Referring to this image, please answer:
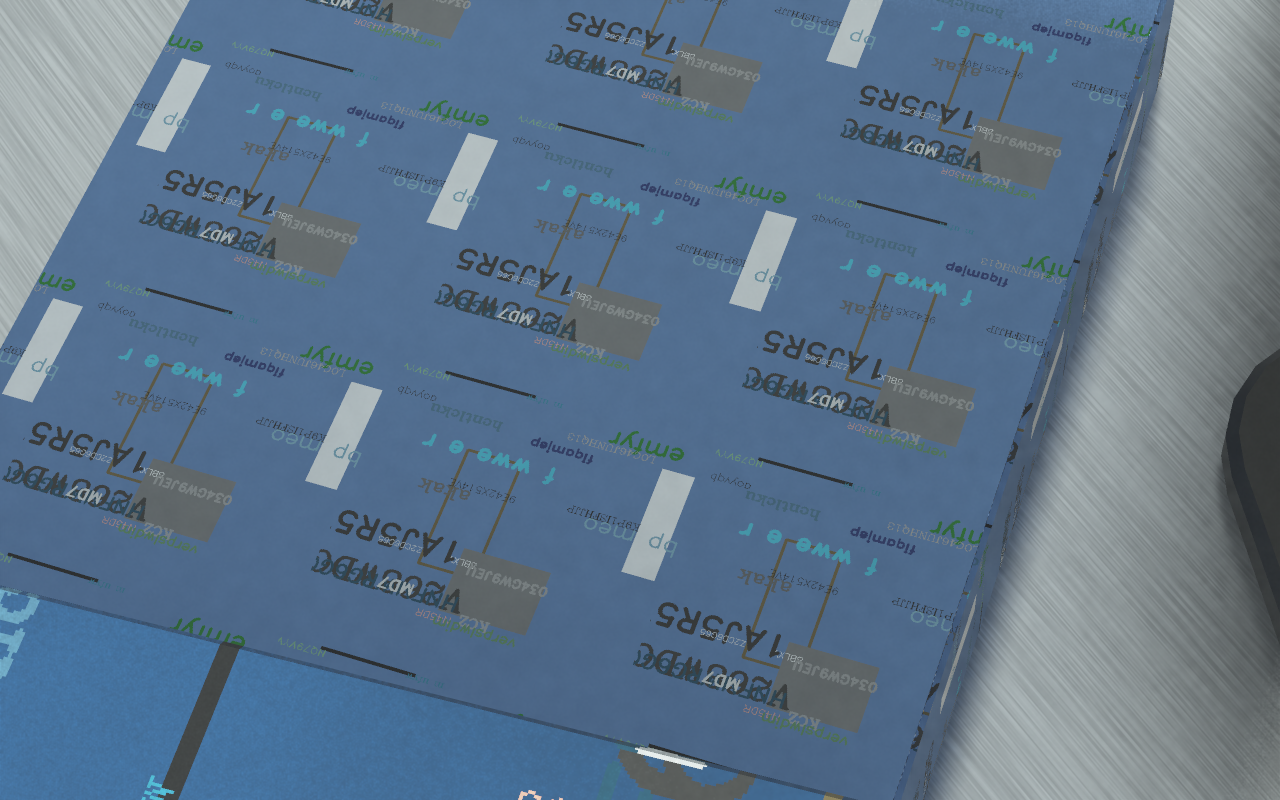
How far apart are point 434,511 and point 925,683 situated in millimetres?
83

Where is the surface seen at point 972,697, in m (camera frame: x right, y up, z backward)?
(0.055, -0.049, -0.526)

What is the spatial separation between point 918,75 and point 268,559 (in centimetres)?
14.3

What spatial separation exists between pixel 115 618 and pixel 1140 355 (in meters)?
0.274

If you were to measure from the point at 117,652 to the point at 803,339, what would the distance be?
0.215 metres

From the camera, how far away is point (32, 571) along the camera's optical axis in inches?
19.83

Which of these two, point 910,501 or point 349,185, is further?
point 349,185

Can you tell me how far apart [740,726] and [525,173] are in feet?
0.366

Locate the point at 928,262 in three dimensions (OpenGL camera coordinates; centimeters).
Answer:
(4.8, 2.3, -53.1)

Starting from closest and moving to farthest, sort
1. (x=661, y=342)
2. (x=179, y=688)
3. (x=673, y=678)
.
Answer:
1. (x=179, y=688)
2. (x=673, y=678)
3. (x=661, y=342)

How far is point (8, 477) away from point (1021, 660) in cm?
16.9

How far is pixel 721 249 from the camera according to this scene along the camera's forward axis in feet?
1.750

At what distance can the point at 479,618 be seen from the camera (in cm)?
49.7

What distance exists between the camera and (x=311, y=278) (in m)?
0.533

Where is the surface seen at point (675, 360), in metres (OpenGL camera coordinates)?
(0.006, 0.006, -0.522)

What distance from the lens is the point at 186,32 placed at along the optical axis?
1.846 ft

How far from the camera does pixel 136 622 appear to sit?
1.080 feet

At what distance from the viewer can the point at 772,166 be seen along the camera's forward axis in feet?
1.780

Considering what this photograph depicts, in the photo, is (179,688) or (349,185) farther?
(349,185)

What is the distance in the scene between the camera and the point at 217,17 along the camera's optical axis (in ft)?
1.851

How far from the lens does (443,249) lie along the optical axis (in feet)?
1.756

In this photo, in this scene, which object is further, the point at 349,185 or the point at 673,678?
the point at 349,185

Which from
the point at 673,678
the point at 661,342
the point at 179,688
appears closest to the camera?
the point at 179,688
